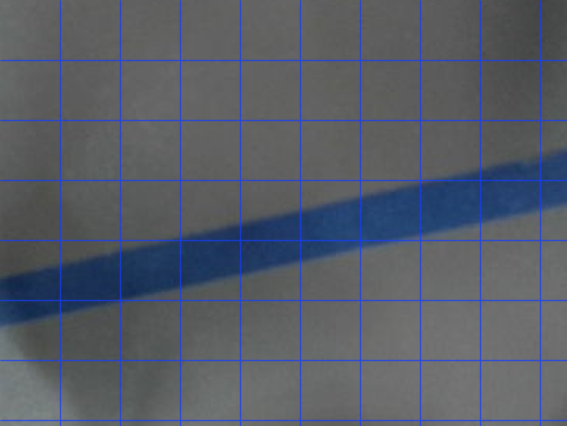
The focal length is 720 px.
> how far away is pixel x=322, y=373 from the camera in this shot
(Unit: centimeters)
Roughly 14.5 cm.
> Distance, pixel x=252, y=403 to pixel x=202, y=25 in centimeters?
It comes to 8.2 cm.
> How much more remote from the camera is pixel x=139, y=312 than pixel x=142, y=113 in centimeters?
Roughly 2.5 cm.
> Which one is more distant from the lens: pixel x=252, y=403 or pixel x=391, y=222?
Probably pixel x=252, y=403.
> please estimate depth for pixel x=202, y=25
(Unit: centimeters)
Approximately 9.7 cm.
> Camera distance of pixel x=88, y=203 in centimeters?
The depth is 11.4 cm.
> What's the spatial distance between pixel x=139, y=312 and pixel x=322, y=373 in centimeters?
Straight line: 3.9 cm.
